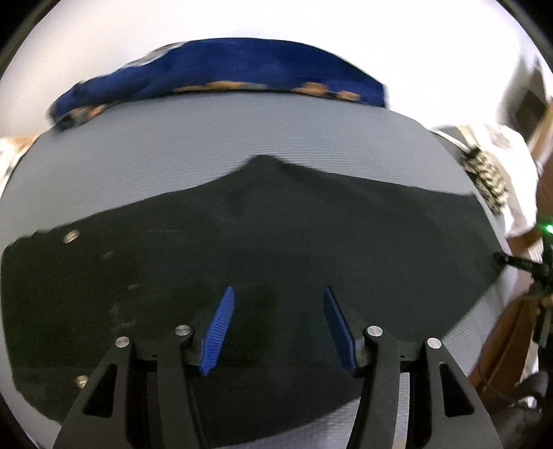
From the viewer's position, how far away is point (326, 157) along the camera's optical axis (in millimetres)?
272

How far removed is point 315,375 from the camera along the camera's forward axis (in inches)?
4.95

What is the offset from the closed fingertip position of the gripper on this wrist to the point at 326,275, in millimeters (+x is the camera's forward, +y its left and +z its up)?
(42, -41, 0)

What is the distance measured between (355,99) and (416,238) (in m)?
0.397

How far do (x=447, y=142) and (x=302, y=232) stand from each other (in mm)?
878

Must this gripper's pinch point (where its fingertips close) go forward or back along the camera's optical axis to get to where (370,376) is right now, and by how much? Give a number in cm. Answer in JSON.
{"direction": "back", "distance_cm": 7.8}

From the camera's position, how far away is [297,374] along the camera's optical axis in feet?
0.408

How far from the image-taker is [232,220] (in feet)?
0.594

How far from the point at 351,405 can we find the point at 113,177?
32.9cm

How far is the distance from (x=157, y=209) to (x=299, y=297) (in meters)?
0.143

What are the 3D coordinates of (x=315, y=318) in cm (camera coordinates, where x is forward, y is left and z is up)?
(15.0, -2.9, -6.4)

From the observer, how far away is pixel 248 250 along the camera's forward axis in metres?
0.170

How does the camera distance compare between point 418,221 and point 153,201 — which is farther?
point 418,221

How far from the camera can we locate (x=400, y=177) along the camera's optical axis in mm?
294

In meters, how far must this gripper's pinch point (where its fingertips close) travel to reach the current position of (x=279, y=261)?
0.042

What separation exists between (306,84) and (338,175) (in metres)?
0.266

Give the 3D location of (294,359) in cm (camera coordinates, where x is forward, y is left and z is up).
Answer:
(13.1, -1.2, -8.8)

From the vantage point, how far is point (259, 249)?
0.566 feet

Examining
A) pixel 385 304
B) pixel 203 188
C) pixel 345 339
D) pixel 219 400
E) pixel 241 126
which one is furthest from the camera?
pixel 241 126

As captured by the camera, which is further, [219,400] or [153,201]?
[153,201]

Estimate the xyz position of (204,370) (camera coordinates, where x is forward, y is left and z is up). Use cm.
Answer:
(6.2, 2.6, -4.9)

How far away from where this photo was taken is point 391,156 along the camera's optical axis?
1.062ft

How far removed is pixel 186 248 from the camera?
0.518 feet

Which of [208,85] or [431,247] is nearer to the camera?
[431,247]

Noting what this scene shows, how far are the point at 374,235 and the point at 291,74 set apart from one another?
1.154 ft

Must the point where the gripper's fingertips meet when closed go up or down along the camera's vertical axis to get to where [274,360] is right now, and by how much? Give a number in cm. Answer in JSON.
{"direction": "down", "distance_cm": 5.2}

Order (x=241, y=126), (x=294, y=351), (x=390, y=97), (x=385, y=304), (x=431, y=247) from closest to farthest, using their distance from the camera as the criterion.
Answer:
(x=294, y=351), (x=385, y=304), (x=431, y=247), (x=241, y=126), (x=390, y=97)
